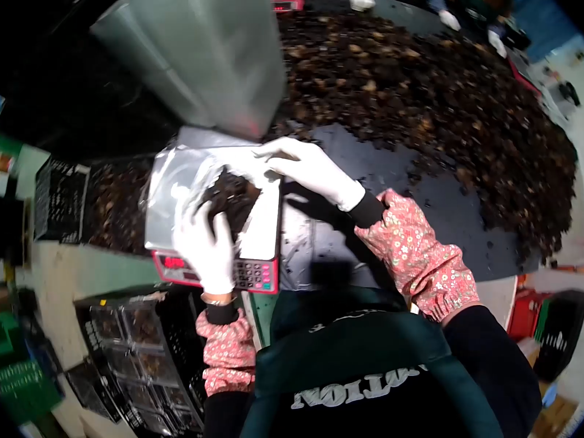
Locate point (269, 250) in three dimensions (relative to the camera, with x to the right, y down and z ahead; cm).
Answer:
(-4.2, 5.8, 40.9)

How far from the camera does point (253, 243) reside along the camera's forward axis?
0.41m

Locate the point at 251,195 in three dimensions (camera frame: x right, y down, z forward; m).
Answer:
(-0.072, -0.041, 0.386)

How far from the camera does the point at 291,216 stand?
51.5 centimetres

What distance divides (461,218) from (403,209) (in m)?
0.39

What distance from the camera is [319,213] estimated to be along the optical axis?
52.4cm

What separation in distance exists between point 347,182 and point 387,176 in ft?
0.92

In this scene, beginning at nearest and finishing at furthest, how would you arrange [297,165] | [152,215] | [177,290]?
[297,165]
[152,215]
[177,290]

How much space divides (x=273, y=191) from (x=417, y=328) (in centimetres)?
33.0

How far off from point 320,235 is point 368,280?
0.16 meters

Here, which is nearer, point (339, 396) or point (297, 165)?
point (339, 396)

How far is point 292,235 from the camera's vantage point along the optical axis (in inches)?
19.94

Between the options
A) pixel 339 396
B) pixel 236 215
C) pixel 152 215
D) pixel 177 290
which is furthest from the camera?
pixel 177 290

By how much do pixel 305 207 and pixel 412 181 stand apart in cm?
28.2

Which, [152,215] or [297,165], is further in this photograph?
[152,215]

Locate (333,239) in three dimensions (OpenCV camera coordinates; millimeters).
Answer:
(95, 47, 506)

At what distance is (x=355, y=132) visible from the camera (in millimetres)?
502

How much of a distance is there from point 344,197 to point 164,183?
36.6 cm

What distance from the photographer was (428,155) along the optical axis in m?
0.51

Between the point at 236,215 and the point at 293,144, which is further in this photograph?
the point at 236,215

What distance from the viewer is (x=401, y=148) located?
1.710ft

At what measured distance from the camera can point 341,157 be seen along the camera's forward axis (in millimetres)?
520

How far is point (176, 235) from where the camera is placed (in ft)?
1.14
